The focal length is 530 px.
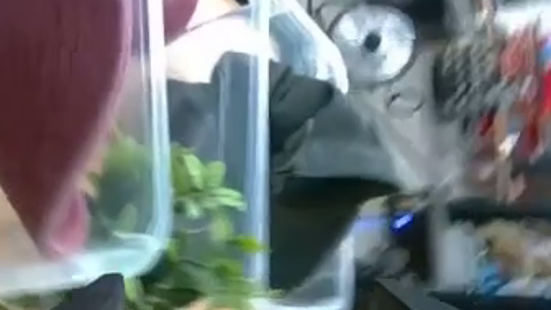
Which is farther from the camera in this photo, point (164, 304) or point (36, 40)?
point (164, 304)

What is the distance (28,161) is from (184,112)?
26.2 cm

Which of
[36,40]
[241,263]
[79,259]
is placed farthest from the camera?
[241,263]

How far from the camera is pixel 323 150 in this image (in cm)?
45.5

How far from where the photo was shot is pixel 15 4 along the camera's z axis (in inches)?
5.96

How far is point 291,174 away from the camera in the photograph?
451 mm

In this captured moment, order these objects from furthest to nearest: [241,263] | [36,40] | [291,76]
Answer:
[291,76] → [241,263] → [36,40]

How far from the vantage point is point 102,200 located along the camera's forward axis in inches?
10.54

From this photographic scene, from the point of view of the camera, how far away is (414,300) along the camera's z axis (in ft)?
0.312

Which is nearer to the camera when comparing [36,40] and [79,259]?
[36,40]

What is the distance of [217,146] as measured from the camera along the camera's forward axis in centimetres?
38.6

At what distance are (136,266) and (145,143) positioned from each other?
0.065 m

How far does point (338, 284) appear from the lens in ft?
1.592

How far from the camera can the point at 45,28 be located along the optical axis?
152mm

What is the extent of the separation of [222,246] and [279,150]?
5.70 inches

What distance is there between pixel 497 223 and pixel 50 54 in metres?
1.071

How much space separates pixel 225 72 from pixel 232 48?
1.9 centimetres

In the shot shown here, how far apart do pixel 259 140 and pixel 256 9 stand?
0.099 m

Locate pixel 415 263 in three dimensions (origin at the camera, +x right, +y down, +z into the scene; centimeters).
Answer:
(25.4, 20.1, 100.0)

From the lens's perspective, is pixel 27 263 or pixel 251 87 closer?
pixel 27 263

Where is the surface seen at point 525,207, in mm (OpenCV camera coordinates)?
(474, 104, 1076)

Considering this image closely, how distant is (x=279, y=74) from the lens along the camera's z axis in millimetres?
480

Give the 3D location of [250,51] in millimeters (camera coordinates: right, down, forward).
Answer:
(-20, -73, 389)
